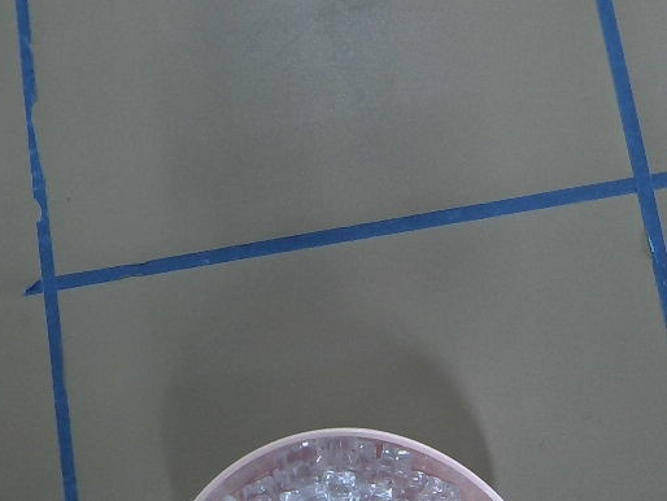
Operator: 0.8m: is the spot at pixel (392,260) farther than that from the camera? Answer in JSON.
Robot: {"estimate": false}
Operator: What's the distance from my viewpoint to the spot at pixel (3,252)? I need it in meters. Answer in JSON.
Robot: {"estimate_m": 0.421}
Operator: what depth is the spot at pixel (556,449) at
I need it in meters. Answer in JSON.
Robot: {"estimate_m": 0.385}
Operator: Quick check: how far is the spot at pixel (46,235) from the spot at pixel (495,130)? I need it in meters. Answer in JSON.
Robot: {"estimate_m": 0.319}
